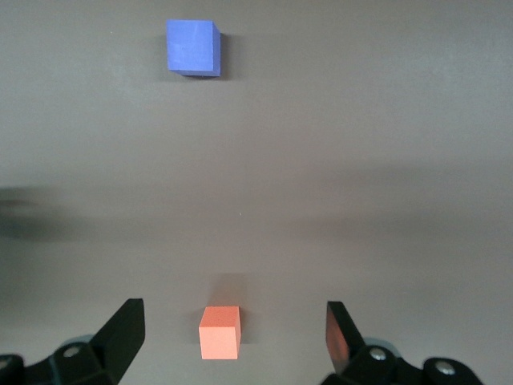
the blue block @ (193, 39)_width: 6.8 cm.
